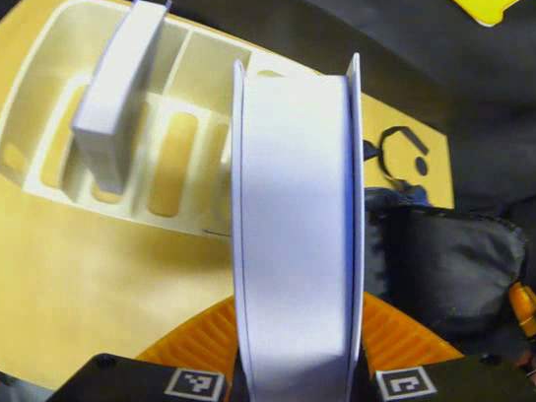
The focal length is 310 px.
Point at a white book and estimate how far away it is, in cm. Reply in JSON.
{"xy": [298, 236], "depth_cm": 9.8}
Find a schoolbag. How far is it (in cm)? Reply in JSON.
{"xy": [452, 256], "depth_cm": 43.9}
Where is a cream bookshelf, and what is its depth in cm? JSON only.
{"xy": [188, 73], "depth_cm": 38.6}
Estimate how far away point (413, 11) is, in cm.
43.6
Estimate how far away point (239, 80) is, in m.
0.103
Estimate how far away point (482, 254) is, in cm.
42.3
